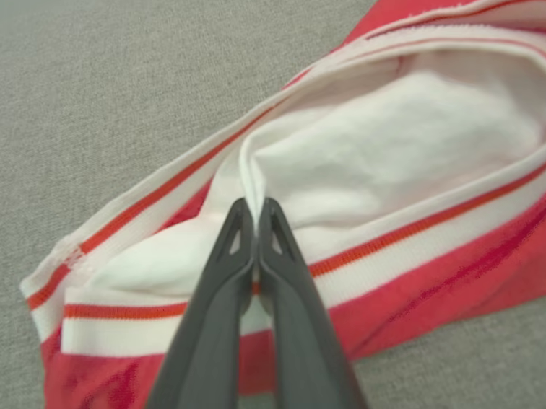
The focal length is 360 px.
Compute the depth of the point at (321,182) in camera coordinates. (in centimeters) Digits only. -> 10.3
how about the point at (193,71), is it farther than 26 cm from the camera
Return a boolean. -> False
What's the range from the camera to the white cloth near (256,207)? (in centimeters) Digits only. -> 9.5
